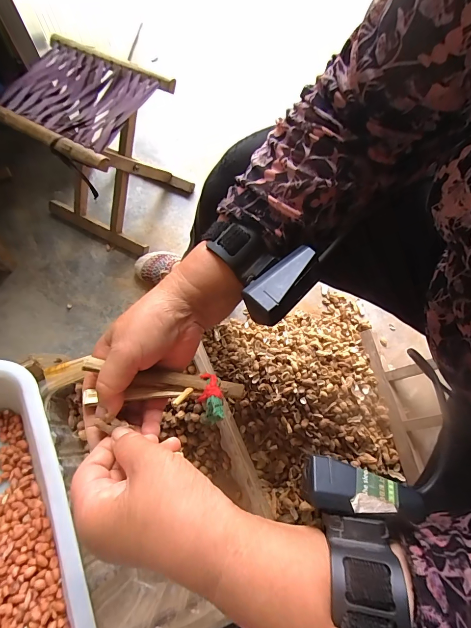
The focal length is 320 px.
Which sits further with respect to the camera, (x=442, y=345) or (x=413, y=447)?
(x=413, y=447)

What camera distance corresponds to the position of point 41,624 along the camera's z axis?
12.05 inches

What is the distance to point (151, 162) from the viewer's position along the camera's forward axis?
3.480ft

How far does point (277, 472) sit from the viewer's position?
0.612m

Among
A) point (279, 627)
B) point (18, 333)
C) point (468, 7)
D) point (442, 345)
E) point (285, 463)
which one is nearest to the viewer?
point (279, 627)

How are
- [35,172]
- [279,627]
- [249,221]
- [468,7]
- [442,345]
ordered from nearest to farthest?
1. [279,627]
2. [468,7]
3. [249,221]
4. [442,345]
5. [35,172]

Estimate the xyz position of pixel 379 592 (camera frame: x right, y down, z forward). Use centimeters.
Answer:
(6.9, 13.4, 14.9)

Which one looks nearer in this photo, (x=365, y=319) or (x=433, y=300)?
(x=433, y=300)

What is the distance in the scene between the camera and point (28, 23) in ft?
4.726

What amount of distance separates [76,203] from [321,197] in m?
0.831

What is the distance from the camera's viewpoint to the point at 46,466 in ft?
1.138

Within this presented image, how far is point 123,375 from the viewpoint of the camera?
233 millimetres

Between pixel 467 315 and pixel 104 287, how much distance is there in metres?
0.756

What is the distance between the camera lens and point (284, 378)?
0.610m

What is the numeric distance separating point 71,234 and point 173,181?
318mm

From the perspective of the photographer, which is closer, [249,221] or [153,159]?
[249,221]

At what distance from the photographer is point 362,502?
0.188 metres

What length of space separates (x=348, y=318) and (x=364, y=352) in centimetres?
8.8

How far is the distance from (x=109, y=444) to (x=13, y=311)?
27.23 inches

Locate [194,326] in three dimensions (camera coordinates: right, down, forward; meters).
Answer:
(-0.035, 0.011, 0.266)

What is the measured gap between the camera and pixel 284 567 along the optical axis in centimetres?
15.7

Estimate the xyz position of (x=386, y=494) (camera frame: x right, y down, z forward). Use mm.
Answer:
(91, 110, 191)

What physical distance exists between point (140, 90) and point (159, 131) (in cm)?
28.7
